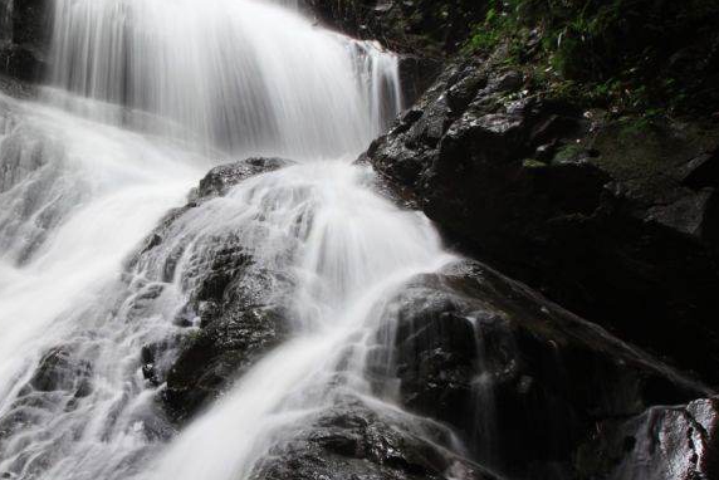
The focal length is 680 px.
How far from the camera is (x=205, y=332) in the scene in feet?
14.0

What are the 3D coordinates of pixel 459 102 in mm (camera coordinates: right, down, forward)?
(789, -1141, 5873)

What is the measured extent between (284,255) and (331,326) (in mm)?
814

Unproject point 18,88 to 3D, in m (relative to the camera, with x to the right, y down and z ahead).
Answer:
(-4.52, -2.02, 8.36)

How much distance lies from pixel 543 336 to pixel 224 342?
73.8 inches

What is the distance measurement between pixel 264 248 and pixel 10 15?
20.6 ft

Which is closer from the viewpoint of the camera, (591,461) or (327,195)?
(591,461)

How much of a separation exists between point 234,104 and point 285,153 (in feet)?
3.54

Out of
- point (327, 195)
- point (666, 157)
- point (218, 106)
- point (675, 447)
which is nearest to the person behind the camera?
point (675, 447)

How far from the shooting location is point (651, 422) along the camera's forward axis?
388 centimetres

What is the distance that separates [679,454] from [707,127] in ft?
6.70

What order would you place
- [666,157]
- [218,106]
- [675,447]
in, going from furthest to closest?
[218,106], [666,157], [675,447]

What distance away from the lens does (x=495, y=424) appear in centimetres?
378

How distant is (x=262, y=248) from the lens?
5.04m

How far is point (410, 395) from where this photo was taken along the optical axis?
12.6 feet

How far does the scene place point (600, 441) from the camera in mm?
3871

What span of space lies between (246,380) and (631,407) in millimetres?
2114

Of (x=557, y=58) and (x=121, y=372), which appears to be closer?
(x=121, y=372)

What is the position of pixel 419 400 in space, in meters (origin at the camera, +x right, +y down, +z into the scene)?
(0.30, 0.88, 3.80)

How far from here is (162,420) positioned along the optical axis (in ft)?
12.9

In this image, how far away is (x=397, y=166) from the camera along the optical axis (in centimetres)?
652

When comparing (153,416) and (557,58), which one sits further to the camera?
(557,58)

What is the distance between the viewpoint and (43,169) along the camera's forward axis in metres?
6.90
